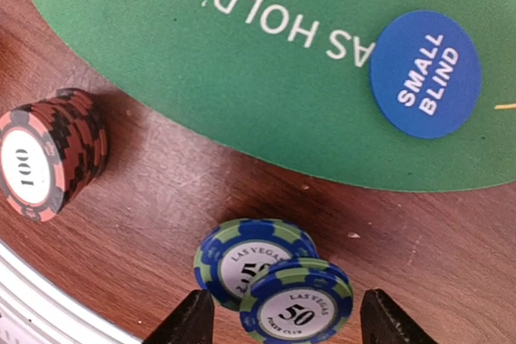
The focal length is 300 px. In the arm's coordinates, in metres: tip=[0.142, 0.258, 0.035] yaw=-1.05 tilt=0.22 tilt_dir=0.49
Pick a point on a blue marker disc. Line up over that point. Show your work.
Blue marker disc: pixel (426, 64)
Where the gripper would land: (287, 307)
Gap right in the picture ~ 0.053 m
Gap up in the picture ~ 0.083 m
Picture right, in the arm's axes = (cos(yaw), sin(yaw)) = (cos(-1.05), sin(-1.05)) = (0.498, -0.867)
Picture up, in the arm's axes = (-sin(yaw), cos(yaw)) = (0.867, 0.498)
Move = gap right * picture right + gap up * picture up = 0.053 * (0.498, -0.867) + 0.083 * (0.867, 0.498) = (0.098, -0.005) m
New position = tip + move = (0.142, 0.258) + (0.098, -0.005) = (0.240, 0.253) m
Length of the move = sqrt(0.098**2 + (-0.005)**2) = 0.098 m
Lined up already (within 0.02 m)? 0.098 >= 0.02, so no
